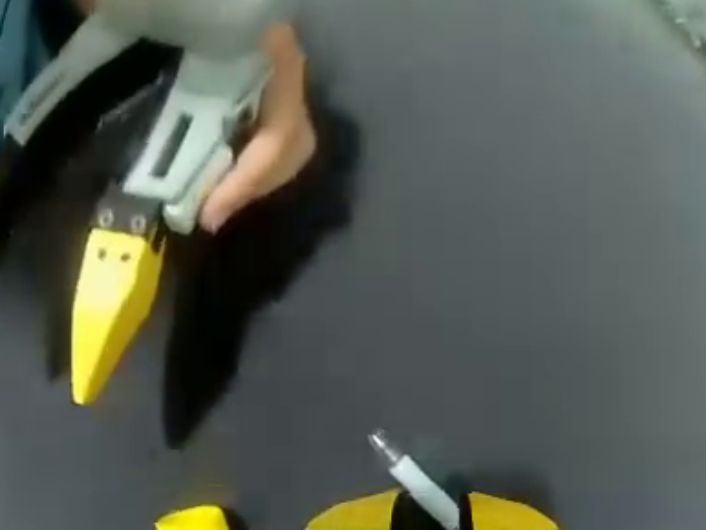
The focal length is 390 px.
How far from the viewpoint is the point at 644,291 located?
0.657 feet

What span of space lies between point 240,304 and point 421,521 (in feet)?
0.41

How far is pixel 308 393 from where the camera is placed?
0.16 metres

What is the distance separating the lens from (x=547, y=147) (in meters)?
0.23

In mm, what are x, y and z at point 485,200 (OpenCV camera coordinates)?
(71, -37, 203)

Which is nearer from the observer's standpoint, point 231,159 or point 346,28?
point 231,159

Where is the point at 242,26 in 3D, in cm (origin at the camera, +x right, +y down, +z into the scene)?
(-4.4, -8.6, 11.7)

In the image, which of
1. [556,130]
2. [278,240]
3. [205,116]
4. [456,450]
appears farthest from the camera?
[556,130]

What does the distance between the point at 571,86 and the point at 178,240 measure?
0.30m

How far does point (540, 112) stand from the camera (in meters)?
0.24

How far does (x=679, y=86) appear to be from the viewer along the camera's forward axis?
1.062 feet

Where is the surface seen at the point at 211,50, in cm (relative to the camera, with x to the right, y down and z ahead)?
(-5.5, -7.8, 11.9)

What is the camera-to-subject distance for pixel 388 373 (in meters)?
0.16

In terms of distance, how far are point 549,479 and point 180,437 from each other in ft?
0.58

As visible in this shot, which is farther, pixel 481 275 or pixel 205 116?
pixel 481 275

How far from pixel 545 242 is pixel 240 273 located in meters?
0.16

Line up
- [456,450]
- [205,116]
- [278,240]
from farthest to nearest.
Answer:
[278,240], [456,450], [205,116]

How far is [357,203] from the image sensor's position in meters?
0.19

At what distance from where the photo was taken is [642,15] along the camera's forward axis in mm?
400

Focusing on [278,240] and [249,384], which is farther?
[278,240]

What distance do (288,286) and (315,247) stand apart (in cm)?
2.2

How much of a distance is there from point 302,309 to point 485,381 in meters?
0.09

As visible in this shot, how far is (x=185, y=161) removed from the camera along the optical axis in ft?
0.38
